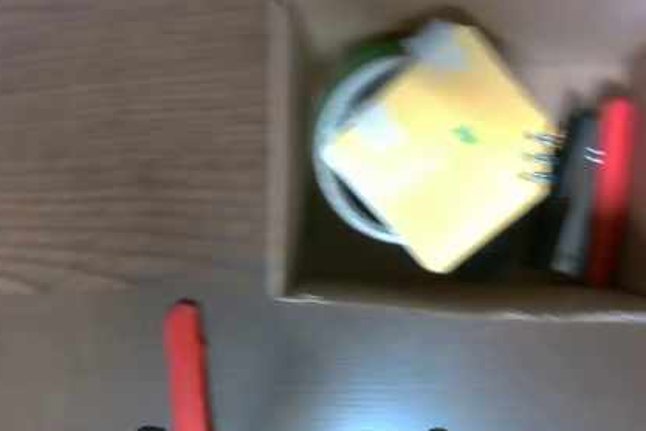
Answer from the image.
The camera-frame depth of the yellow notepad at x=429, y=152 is twenty-one centimetres.
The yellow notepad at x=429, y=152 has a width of eight centimetres.
